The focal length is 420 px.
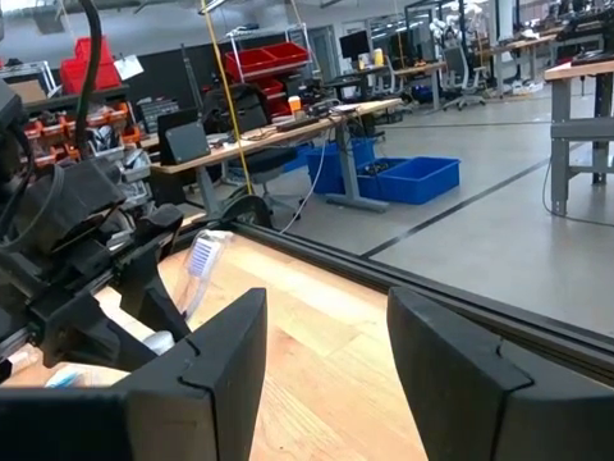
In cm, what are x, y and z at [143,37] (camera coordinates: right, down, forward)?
(-186.0, -219.2, 461.3)

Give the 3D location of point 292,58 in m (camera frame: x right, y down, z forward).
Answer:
(-0.180, -2.046, 4.923)

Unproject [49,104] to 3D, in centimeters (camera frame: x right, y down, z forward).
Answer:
(-120.6, -58.9, 186.8)

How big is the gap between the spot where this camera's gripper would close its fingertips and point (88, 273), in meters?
0.21

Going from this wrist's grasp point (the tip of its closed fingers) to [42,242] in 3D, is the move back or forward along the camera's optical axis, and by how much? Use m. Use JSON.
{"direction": "forward", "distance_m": 0.132}

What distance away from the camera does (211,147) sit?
2.36 metres

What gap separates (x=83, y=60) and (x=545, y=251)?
2.45 meters

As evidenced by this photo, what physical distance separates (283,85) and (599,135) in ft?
11.12

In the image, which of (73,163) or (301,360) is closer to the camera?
(73,163)

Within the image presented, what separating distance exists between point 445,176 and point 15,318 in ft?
10.35

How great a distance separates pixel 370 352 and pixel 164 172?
194.3 centimetres

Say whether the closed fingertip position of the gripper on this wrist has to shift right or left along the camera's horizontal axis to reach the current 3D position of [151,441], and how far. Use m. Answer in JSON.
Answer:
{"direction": "left", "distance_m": 0.020}

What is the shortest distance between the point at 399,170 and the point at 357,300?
2.94 metres

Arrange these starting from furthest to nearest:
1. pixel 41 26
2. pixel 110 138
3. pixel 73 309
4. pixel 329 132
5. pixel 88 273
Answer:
pixel 41 26 > pixel 329 132 > pixel 110 138 > pixel 88 273 > pixel 73 309

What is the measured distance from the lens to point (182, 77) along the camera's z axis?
180.54 inches

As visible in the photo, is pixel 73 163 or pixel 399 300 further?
pixel 73 163

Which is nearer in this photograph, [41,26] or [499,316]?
[499,316]

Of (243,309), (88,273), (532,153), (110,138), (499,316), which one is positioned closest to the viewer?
(243,309)

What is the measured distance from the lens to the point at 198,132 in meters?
2.20

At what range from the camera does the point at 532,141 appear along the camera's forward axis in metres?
3.98

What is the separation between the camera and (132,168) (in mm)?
2067

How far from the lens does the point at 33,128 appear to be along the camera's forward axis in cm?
184.3

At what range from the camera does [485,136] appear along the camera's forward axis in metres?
4.48

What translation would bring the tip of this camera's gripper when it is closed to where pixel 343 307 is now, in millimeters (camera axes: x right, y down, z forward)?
(33, 64, 337)

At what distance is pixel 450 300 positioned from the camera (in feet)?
1.29

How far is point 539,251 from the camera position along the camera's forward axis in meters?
2.11

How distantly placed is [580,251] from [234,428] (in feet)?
7.79
